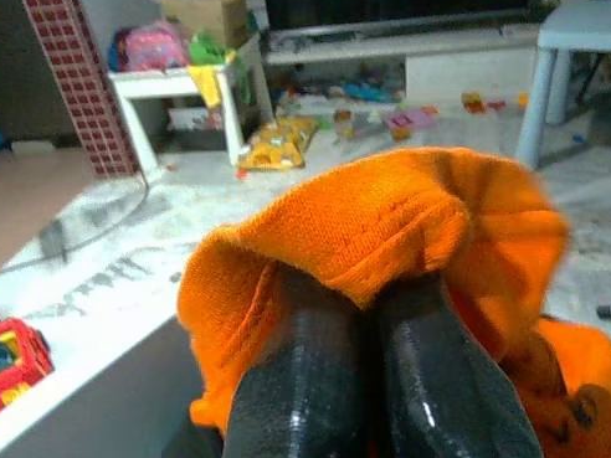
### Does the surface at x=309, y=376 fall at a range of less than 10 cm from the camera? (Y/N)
Y

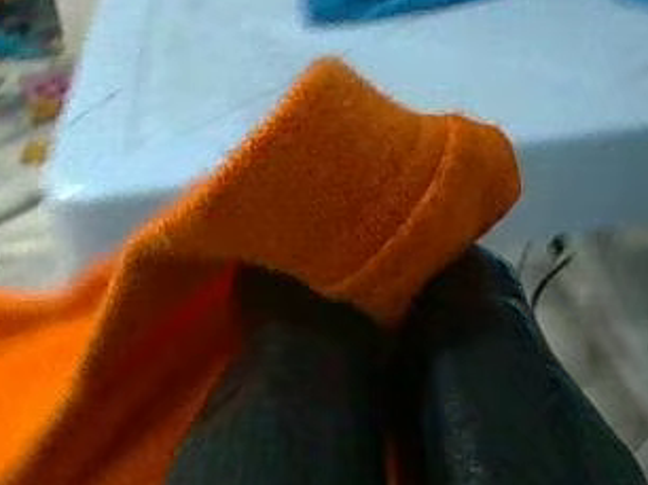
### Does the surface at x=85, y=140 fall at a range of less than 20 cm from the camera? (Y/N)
N

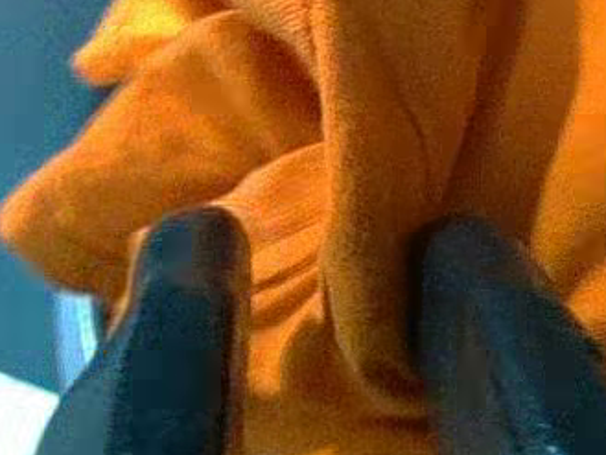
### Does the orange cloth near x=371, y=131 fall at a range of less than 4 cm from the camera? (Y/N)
N

